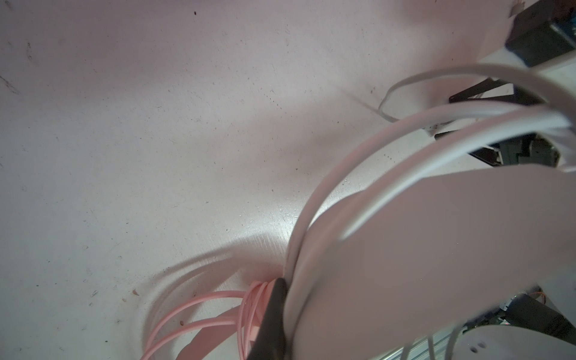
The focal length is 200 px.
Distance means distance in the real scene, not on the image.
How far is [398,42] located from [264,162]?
0.207 meters

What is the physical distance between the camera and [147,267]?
0.211 m

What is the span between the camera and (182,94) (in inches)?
7.43

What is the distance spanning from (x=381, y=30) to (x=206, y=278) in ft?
1.090

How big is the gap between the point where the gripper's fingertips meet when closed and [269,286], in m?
0.144

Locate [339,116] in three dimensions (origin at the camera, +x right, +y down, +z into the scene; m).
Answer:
(0.059, -0.066, 0.237)

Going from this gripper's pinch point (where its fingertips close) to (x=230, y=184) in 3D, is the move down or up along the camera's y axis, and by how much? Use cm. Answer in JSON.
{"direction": "up", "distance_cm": 4.3}

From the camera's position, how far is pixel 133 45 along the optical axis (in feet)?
0.564

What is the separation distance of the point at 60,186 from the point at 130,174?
0.177 ft

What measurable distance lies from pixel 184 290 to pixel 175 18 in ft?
0.839

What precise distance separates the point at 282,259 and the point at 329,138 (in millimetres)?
151

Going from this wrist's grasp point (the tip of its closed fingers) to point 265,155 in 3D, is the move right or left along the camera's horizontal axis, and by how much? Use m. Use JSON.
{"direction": "left", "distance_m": 0.025}

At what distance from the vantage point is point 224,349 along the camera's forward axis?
0.844 ft

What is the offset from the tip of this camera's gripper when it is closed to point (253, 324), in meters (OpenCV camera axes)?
(-0.032, 0.075, 0.089)

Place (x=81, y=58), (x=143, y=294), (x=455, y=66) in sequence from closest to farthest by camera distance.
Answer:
1. (x=81, y=58)
2. (x=143, y=294)
3. (x=455, y=66)

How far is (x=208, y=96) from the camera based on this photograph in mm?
195

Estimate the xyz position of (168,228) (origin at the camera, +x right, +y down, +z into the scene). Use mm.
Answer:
(-125, 50, 209)

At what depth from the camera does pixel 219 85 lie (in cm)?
19.6

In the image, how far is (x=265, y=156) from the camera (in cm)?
22.2

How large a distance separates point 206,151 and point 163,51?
89 mm

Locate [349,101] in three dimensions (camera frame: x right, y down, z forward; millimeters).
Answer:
(70, -82, 236)

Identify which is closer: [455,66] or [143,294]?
[143,294]

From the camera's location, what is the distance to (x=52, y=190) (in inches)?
6.94

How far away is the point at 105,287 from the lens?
0.669 feet

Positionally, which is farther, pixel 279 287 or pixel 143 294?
pixel 143 294

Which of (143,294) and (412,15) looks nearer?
(143,294)

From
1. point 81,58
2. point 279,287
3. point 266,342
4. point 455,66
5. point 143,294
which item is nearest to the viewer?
point 266,342
